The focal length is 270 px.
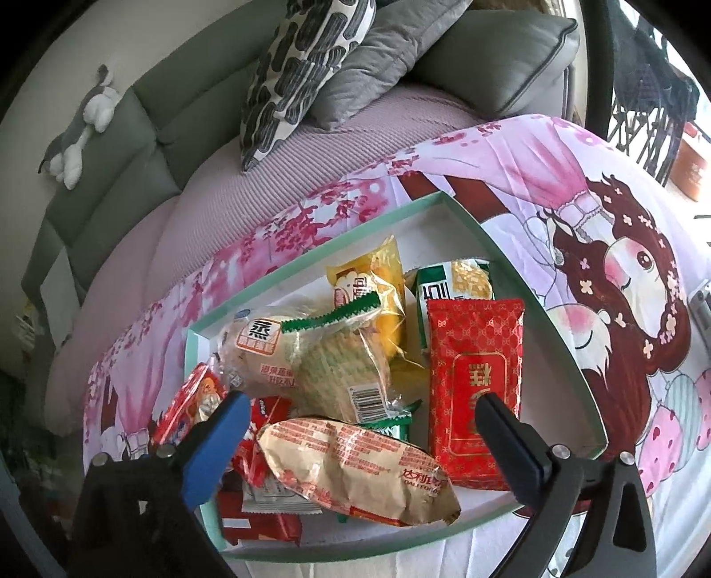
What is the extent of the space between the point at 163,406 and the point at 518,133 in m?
0.58

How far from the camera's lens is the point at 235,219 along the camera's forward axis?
14.97 inches

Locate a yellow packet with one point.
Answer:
(369, 285)

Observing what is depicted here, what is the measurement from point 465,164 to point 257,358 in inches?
11.17

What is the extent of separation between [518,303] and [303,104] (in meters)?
0.44

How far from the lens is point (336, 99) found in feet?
1.13

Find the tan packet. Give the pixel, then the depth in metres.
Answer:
[356,471], 0.104 metres

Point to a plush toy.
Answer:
(76,134)

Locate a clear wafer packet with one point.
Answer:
[342, 360]

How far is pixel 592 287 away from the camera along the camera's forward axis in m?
0.16

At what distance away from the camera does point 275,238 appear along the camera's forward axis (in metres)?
0.30

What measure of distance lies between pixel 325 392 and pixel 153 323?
1.196 feet

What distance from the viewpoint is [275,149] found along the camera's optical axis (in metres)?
0.41

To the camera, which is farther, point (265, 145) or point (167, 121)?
point (167, 121)

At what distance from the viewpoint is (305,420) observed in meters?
0.12

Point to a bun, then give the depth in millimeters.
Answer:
(262, 351), 179 millimeters

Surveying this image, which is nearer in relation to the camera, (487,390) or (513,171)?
(487,390)

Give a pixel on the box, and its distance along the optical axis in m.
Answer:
[356,242], 0.235 m

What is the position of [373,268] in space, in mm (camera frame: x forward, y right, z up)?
(179, 8, 30)

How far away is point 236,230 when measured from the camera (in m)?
0.37

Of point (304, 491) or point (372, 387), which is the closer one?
point (304, 491)

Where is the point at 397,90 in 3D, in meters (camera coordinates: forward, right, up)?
(0.377, 0.068, 0.413)

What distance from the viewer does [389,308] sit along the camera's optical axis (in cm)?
17.1
